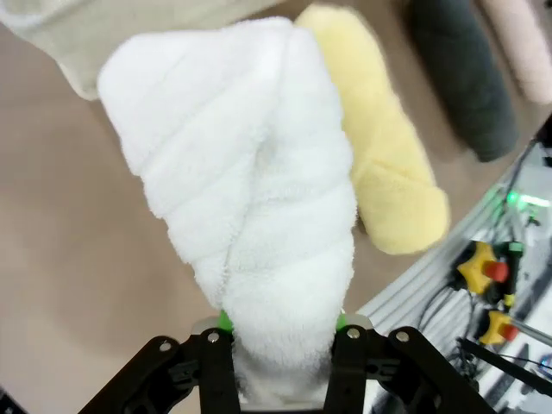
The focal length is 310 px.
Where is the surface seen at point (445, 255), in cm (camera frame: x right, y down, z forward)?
(33.5, 8.6, 54.9)

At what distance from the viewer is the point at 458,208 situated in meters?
0.354

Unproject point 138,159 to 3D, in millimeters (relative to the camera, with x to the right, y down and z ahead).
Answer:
(-43, -16, 91)

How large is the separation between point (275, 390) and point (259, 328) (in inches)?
1.25

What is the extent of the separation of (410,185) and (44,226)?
1.053 ft

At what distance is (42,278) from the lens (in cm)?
23.1

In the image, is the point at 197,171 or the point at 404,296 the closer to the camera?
the point at 197,171

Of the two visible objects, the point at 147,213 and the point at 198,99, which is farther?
the point at 147,213

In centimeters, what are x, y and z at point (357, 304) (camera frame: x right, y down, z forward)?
(9.0, 10.2, 32.7)

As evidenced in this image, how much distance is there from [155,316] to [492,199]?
682mm

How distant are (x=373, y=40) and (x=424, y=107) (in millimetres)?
139

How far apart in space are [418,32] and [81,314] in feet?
1.479

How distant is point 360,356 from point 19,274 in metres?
0.303

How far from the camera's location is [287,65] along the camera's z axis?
7.8 centimetres

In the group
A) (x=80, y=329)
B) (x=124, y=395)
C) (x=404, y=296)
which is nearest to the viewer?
(x=124, y=395)

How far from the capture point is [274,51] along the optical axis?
0.248 feet

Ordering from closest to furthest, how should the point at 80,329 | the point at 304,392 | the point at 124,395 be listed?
the point at 124,395 < the point at 304,392 < the point at 80,329

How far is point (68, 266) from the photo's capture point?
0.239m

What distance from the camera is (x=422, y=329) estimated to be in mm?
555

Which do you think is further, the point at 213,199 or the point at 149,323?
the point at 149,323

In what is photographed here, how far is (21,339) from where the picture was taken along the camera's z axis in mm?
228

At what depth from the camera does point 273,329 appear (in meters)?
0.101

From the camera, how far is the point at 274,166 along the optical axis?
8.7 cm
